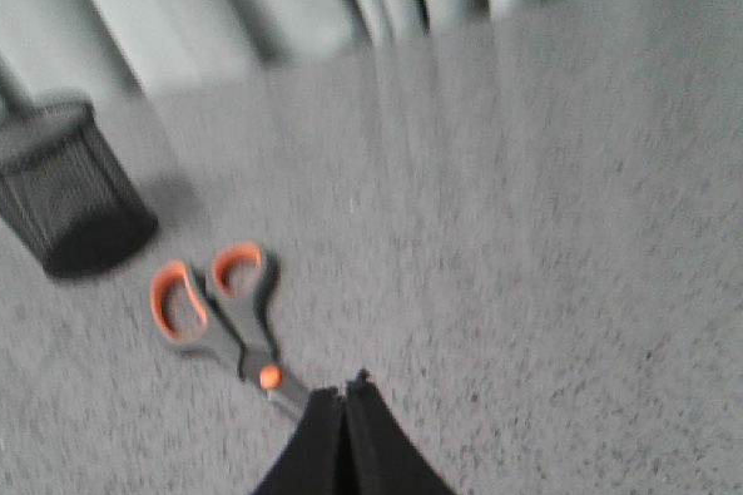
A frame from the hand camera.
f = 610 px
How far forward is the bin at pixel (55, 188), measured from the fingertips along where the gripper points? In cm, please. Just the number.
27.3
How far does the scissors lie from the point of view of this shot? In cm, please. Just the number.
33.6
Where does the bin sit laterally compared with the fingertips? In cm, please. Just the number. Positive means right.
-17.4
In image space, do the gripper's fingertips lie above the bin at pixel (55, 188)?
no
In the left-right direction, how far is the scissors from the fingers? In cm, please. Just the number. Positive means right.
-6.6
